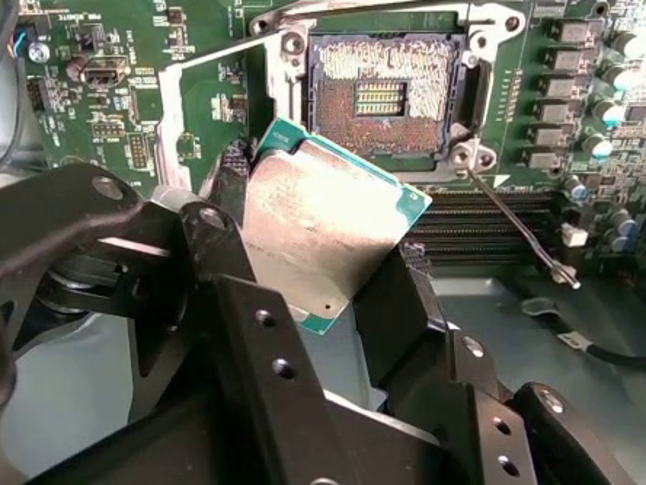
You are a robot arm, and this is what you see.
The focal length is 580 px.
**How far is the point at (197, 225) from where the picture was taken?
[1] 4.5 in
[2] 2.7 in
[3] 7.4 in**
1

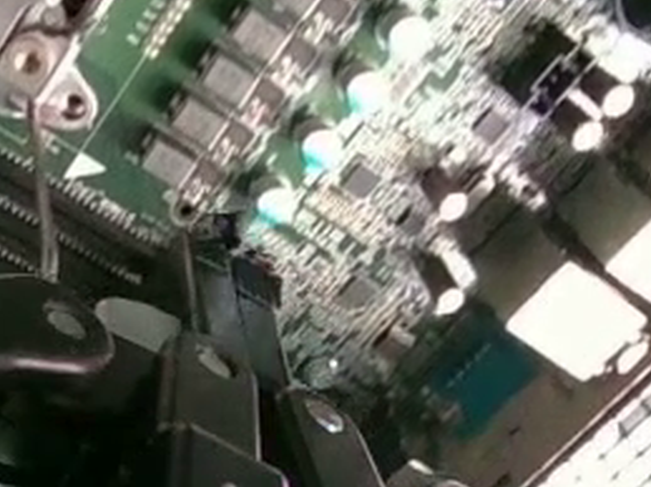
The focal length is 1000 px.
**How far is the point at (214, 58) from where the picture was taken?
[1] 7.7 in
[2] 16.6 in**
1

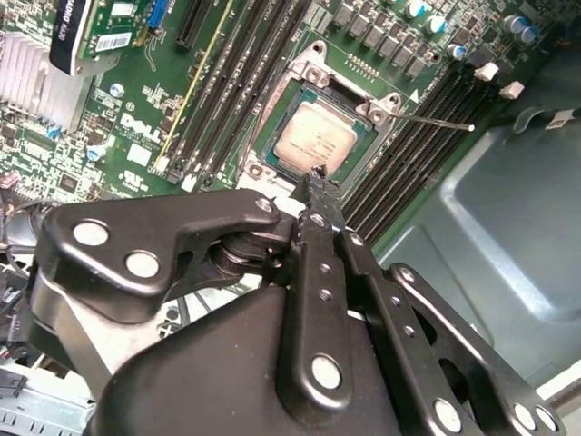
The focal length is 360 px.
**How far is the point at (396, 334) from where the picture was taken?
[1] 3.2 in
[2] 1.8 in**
1

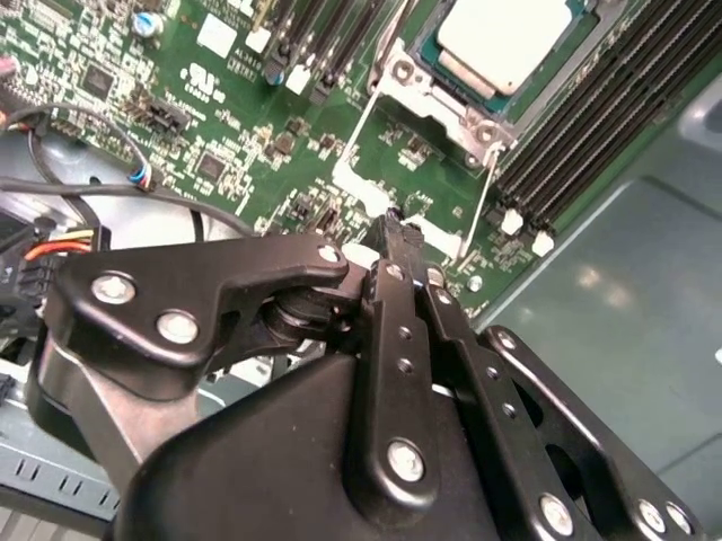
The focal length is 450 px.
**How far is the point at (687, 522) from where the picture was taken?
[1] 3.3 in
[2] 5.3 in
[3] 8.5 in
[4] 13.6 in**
1

